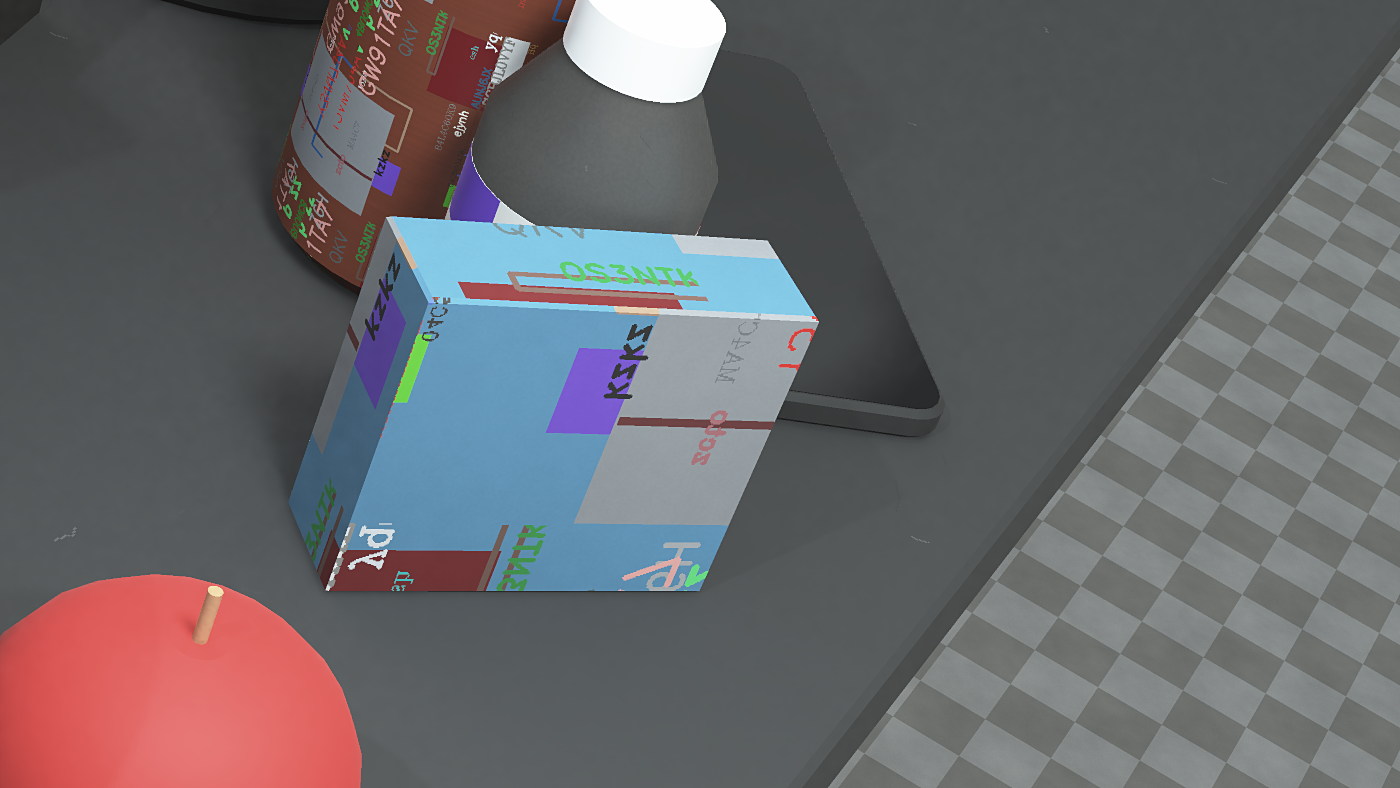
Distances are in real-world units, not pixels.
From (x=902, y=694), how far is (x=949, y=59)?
4.059 feet

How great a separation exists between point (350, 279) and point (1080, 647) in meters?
1.57

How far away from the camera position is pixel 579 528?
628mm

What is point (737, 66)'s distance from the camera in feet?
2.72

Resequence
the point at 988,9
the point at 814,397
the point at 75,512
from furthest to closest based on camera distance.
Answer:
the point at 988,9 > the point at 814,397 > the point at 75,512

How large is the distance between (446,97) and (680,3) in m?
0.06

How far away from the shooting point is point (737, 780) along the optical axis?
2.004 feet

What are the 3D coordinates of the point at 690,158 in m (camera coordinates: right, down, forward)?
(-0.002, -0.047, 0.629)

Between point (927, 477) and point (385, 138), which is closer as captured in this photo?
point (385, 138)

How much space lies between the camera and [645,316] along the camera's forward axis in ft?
1.96

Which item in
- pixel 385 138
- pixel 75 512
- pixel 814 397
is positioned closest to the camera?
pixel 75 512

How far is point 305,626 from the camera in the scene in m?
0.60

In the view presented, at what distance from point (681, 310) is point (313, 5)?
0.22 meters

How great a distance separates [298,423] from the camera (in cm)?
65.4

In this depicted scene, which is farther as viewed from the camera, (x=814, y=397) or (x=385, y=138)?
(x=814, y=397)

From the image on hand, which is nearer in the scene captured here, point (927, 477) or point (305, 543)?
point (305, 543)

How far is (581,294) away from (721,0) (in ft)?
0.98

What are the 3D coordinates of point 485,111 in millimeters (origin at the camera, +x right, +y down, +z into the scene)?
(-43, -57, 635)

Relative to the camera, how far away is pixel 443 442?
599 mm

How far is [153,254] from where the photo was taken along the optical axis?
685 millimetres

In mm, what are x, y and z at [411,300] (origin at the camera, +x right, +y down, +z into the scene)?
(-53, -17, 581)

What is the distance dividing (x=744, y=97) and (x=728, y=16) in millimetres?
59

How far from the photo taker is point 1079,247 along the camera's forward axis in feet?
2.73
